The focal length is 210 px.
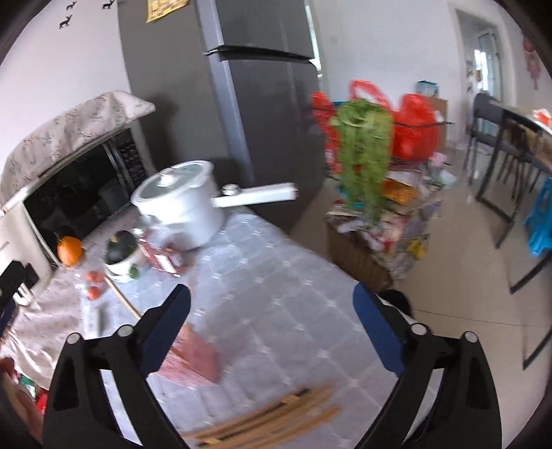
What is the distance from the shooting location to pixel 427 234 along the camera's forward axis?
1.853 feet

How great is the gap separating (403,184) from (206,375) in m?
0.545

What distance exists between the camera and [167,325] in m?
0.080

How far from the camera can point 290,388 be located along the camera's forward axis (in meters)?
0.252

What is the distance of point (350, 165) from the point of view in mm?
375

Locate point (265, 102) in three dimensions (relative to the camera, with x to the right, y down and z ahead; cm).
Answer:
(-2.3, -43.4, 64.2)

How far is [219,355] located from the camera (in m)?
0.314

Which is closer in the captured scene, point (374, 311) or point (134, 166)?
point (374, 311)

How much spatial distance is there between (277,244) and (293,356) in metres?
0.277

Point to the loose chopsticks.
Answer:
[266, 423]

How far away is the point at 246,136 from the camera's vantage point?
602mm

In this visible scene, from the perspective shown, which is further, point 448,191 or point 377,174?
point 448,191

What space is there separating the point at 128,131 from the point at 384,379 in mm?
893

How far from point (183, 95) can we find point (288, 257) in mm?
632

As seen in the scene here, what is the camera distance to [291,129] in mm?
833

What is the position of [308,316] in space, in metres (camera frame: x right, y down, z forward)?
(0.064, 0.155, 0.350)

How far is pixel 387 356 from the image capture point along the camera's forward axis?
0.066 m

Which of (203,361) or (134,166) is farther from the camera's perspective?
(134,166)
